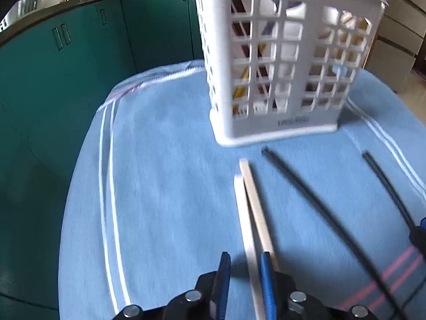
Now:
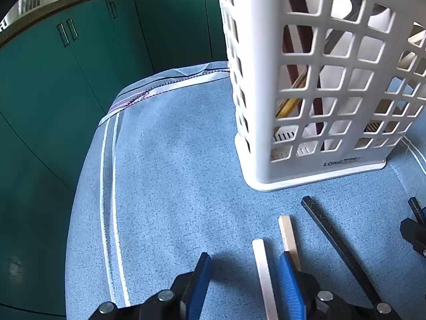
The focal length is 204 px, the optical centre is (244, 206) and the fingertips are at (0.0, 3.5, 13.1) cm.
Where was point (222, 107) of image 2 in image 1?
[200, 94]
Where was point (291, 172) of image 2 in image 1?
[252, 129]
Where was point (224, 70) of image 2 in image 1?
[203, 66]
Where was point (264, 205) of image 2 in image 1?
[231, 155]
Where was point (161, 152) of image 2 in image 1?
[151, 124]
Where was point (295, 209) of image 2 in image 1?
[256, 157]
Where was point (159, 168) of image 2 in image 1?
[150, 136]
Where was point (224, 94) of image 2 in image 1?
[202, 85]
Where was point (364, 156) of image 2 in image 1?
[312, 116]
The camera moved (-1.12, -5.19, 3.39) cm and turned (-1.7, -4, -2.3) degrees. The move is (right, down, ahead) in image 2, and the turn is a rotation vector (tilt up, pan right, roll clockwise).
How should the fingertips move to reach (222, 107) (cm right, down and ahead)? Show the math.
Match in image 1: (200, 94)
Lens distortion: too large to triangulate
Depth ~ 19.1 cm
Right of the camera ~ -2.4 cm
Down from the camera ~ -10.2 cm
Offset = (right, down, depth) - fingertips = (-2.4, -10.2, 19.1) - (0.0, 3.5, 13.1) = (-2.4, -13.7, 6.0) cm
If I closed now, would that point be between the fingertips? no
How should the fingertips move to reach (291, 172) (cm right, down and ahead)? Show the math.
Match in image 1: (252, 129)
Lens distortion: too large to triangulate
Depth ~ 14.2 cm
Right of the camera ~ 3.4 cm
Down from the camera ~ -2.5 cm
Offset = (right, down, depth) - fingertips = (3.4, -2.5, 14.2) - (0.0, 3.5, 13.1) = (3.4, -6.0, 1.1) cm
If I closed now, would that point be between the fingertips? no
